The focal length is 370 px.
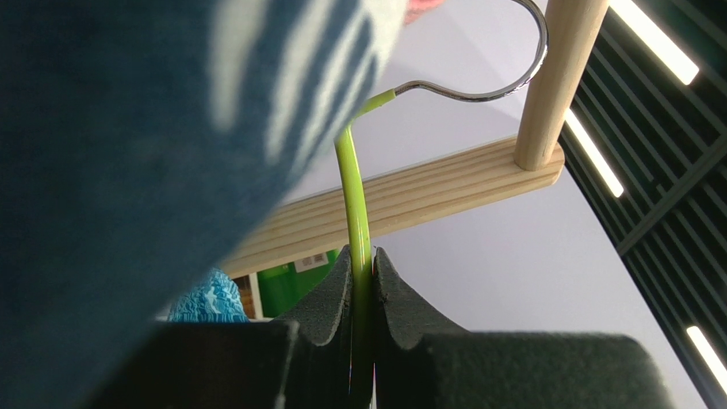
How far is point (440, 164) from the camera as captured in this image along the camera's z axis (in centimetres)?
31.8

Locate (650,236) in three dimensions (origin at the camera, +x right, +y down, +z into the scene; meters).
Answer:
(1.857, 0.208, 2.368)

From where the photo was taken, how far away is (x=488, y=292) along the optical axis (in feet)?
3.01

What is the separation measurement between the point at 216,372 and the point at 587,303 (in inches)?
39.57

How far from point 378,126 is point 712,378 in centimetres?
271.4

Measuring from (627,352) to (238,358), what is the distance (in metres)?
0.04

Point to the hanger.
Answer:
[356,205]

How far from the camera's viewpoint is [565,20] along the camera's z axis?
19.0 cm

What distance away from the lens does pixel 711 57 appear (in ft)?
5.79

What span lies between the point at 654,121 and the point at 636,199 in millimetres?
556

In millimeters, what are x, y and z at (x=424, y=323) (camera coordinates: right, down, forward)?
(13, 25, 79)

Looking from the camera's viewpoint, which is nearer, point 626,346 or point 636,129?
point 626,346

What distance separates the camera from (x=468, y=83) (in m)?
0.90

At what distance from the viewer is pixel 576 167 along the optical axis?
2.90 m

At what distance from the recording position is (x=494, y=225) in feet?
3.27

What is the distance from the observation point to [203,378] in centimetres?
3.1

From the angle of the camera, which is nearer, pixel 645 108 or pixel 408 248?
pixel 408 248

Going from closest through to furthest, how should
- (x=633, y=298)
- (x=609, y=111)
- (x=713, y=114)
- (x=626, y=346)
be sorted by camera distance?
(x=626, y=346) → (x=633, y=298) → (x=713, y=114) → (x=609, y=111)
